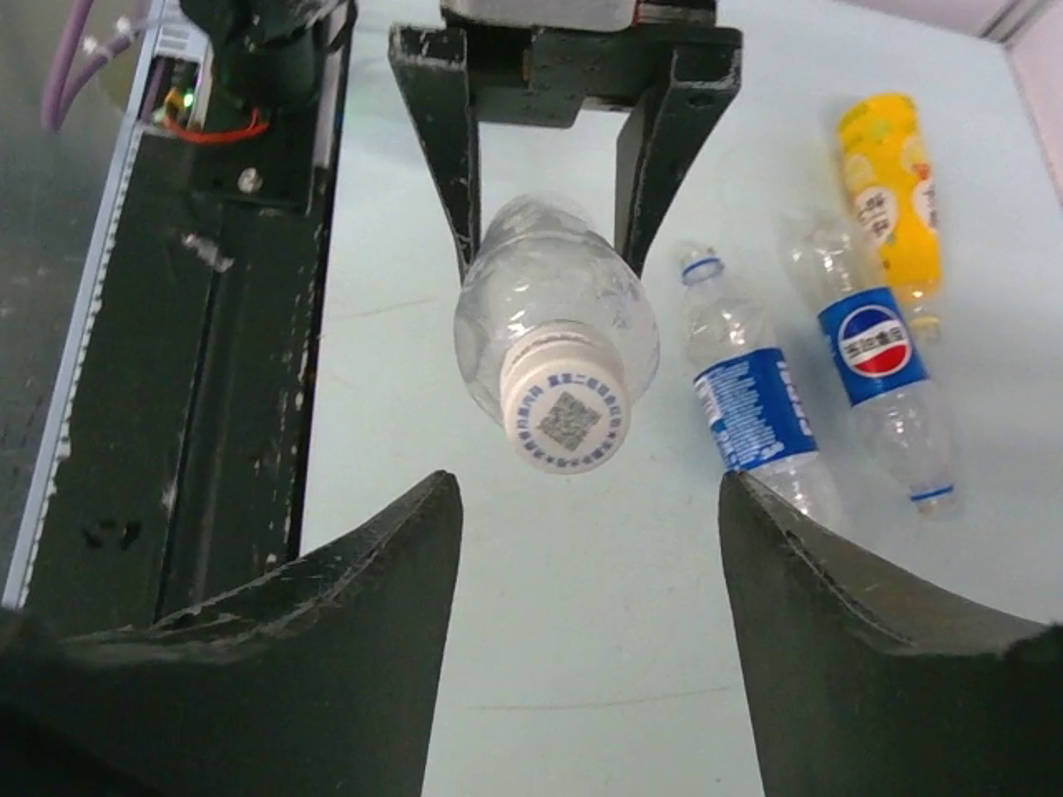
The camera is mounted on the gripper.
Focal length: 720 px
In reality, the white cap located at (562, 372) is 0.028 meters wide.
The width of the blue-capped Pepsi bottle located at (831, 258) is 0.058 meters.
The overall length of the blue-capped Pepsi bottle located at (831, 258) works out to 0.240 meters.
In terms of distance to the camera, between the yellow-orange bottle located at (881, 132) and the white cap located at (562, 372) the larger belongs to the yellow-orange bottle.
